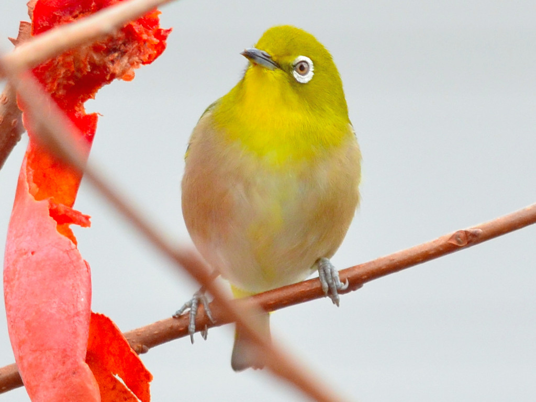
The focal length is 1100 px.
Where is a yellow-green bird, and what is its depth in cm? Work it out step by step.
Location: (273, 173)
Edges: (246, 366), (294, 28)
Size in the image = √((294 − 246)² + (366 − 28)²) = 341 px
True size ≈ 9.1 cm
Depth = focal length × true size / size in the image = 1100 × 9.1 / 341 = 29.4 cm
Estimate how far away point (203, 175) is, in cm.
29.6
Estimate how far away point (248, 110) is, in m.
0.29
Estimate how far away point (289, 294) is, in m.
0.25
